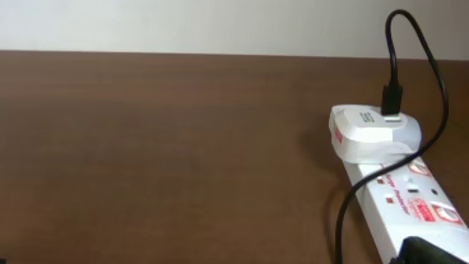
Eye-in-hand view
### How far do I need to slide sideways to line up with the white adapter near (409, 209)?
6.1 inches right

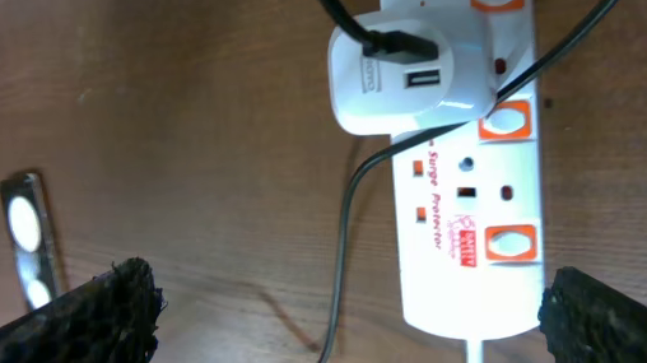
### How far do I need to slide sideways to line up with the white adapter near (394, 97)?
0.6 inches right

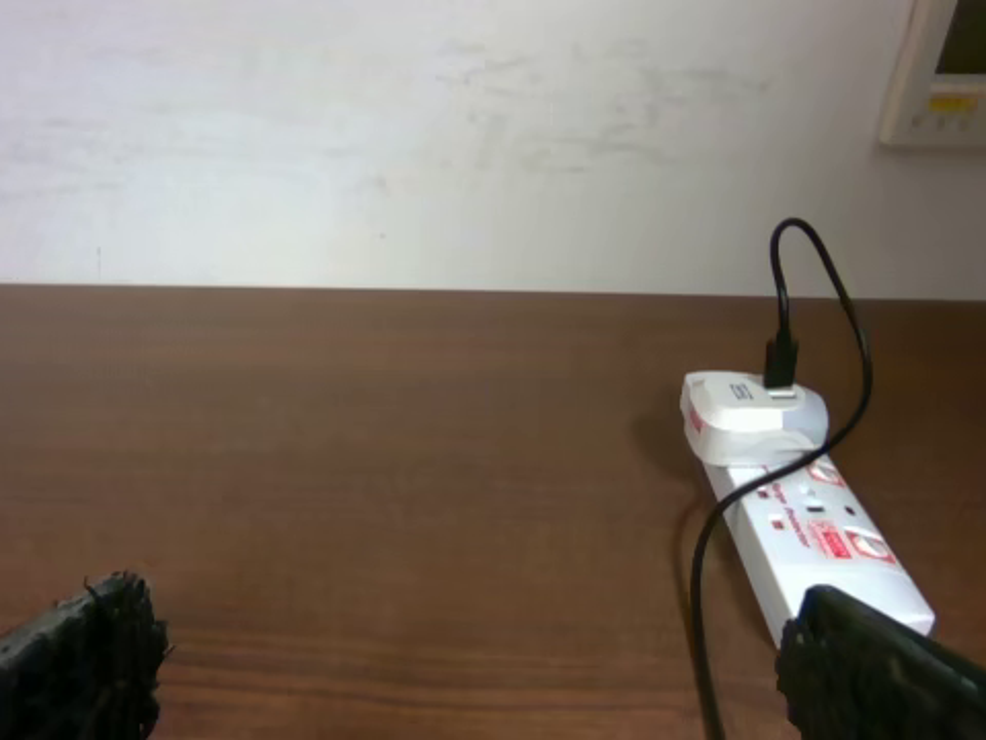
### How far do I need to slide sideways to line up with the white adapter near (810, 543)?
6.0 inches right

